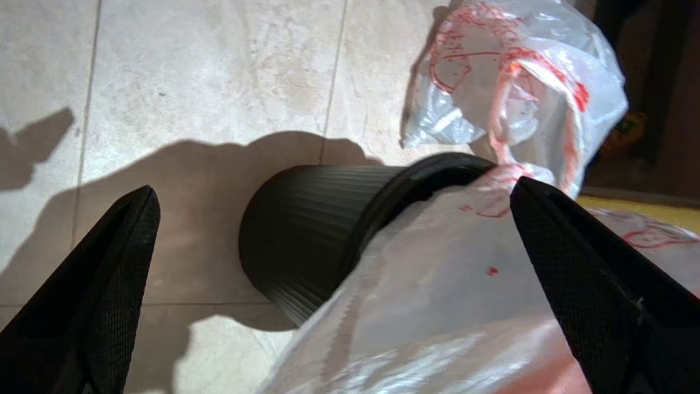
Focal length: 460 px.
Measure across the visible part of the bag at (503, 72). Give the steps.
Real size ≈ 28.8 cm
Edges: (436, 34), (607, 132)
Apparent size = sqrt((607 - 436)^2 + (132 - 34)^2) = 197 px
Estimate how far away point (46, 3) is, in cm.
46.5
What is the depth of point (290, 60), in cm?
61.3
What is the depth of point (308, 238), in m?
0.443
